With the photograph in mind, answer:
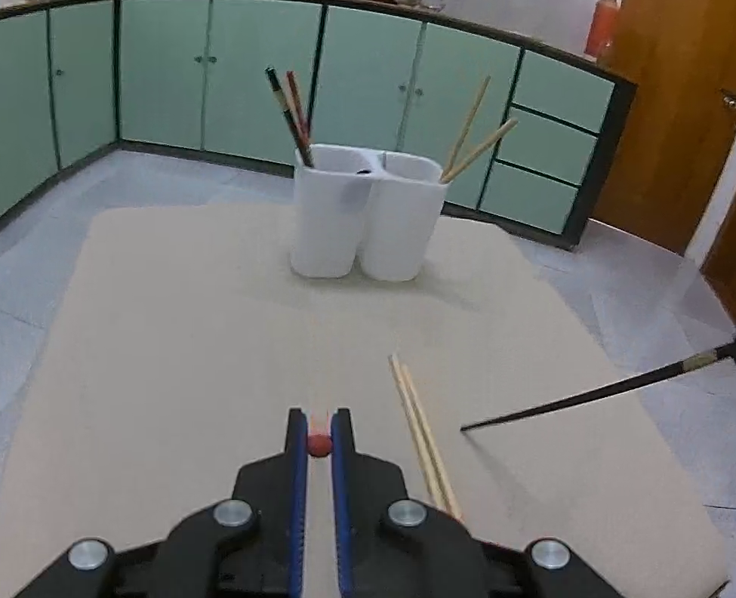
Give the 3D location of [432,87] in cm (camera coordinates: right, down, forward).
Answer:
(25.1, -77.9, 158.4)

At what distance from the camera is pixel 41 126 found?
52.52 inches

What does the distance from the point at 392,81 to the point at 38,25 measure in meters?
1.332

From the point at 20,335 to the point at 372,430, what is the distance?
1.045m

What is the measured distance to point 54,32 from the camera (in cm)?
121.9

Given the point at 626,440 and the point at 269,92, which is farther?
the point at 269,92

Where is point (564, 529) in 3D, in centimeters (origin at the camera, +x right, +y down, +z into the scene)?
(15.1, 16.9, 29.5)

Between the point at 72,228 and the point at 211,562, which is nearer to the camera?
the point at 211,562

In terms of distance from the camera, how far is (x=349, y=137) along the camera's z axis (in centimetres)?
175.5

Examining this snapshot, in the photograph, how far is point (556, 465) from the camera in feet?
1.129

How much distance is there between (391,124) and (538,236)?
75.9 cm

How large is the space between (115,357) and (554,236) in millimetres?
1828

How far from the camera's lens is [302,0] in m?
1.453

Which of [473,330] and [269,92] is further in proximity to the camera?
[269,92]

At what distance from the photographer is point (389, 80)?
159.8 centimetres

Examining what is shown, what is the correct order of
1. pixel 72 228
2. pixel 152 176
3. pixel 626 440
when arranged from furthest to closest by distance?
pixel 152 176 → pixel 72 228 → pixel 626 440

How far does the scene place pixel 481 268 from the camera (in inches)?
22.26

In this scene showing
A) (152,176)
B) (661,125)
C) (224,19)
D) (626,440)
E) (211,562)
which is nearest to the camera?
(211,562)

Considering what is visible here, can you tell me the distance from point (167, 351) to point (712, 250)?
279.5 cm

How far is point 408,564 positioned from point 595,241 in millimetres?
2302

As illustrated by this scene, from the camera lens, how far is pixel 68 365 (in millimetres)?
320

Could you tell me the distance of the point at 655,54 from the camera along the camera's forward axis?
1.736 meters

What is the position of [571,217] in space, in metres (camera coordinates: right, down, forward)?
(0.846, -0.335, 1.779)
